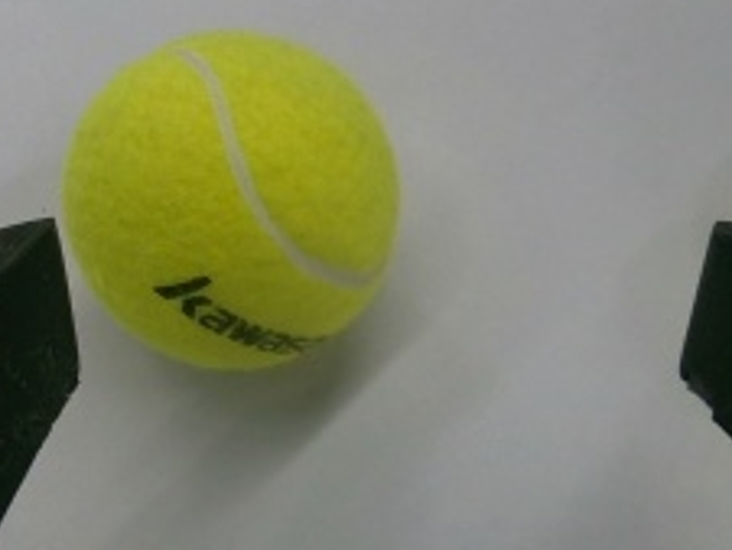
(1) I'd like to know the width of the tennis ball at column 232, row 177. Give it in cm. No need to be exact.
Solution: 6 cm
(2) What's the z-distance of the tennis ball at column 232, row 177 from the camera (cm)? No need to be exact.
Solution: 11 cm
